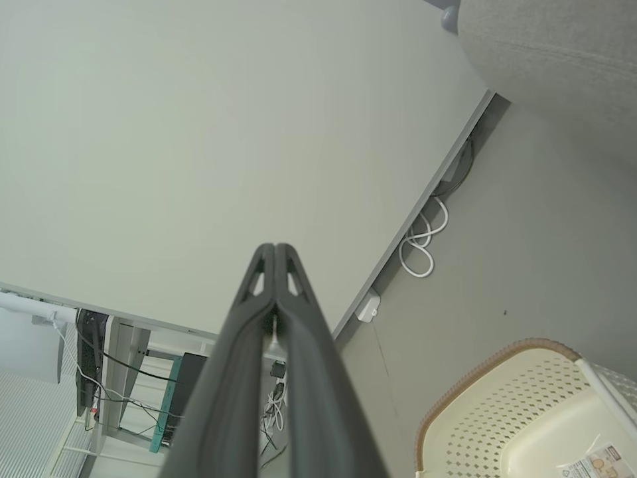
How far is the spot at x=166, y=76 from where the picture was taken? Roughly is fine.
approx. 0.58 metres

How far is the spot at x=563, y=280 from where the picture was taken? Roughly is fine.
approx. 0.54 metres

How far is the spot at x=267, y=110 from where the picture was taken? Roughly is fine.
approx. 0.65 metres

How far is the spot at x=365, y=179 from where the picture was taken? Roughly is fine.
approx. 0.76 metres

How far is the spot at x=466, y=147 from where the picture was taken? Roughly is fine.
approx. 0.82 metres

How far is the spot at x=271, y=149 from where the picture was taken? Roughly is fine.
approx. 0.69 metres

